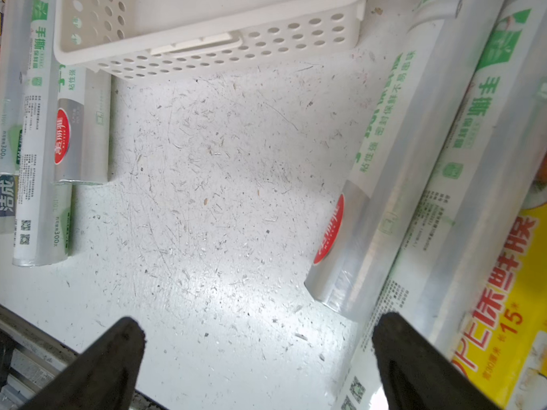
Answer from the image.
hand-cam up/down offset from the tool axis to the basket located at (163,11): Up by 11.3 cm
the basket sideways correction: Left by 10.0 cm
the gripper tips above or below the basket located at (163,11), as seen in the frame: Below
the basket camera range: 29.0 cm
